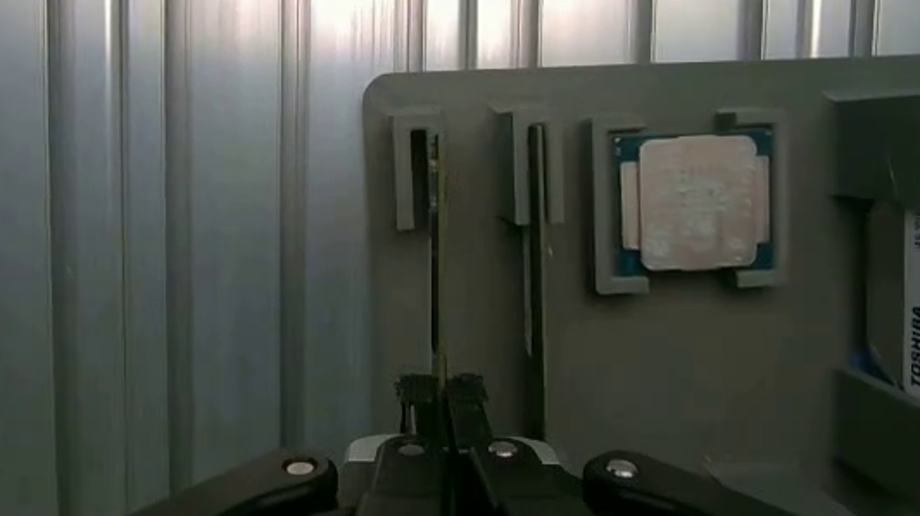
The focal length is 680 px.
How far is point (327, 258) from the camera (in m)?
0.236
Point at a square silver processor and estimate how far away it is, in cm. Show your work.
Pixel: (694, 195)
Opposite edges: (622, 202), (768, 202)
Size in the image = 768 - 622 = 146 px
Real size ≈ 4.9 cm
Distance = focal length × real size / size in the image = 680 × 4.9 / 146 = 22.8 cm
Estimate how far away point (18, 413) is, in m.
0.236
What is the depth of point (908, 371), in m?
0.211
